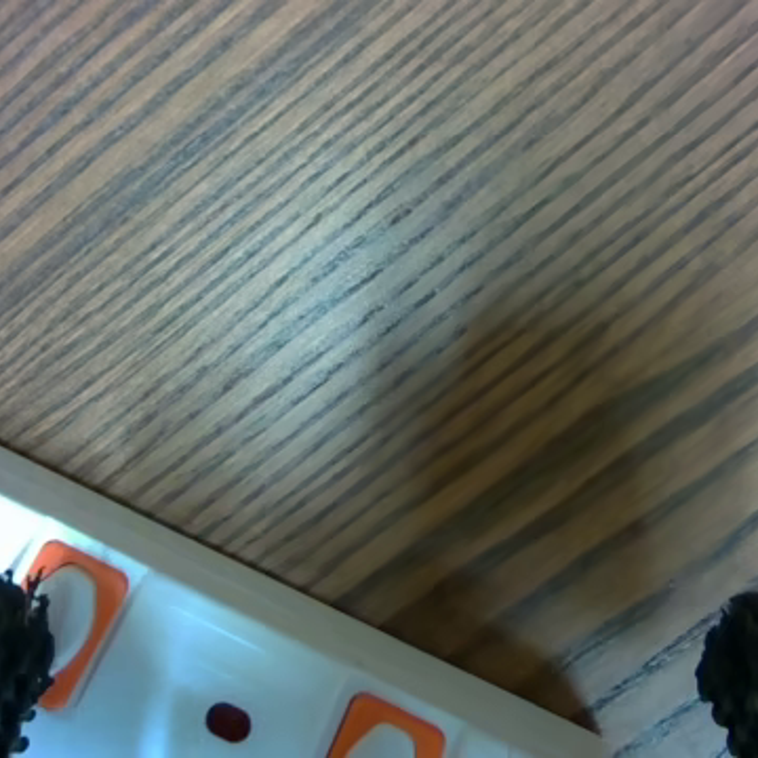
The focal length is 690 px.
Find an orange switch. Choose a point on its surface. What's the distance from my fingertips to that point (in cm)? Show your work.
Where the fingertips would meet: pixel (392, 627), depth ≈ 9.5 cm
Orange switch: pixel (369, 714), depth ≈ 10.0 cm
Ahead = object depth - fingertip depth = 10.0 - 9.5 = 0.5 cm
Right of the fingertips ≈ -0.3 cm
Down from the fingertips ≈ 1.5 cm
Straight-line distance = √(ahead² + right² + down²) = √(0.5² + (-0.3)² + 1.5²) = 1.6 cm
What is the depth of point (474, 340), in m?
0.12
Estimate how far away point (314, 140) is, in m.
0.12
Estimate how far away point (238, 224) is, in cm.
12.1
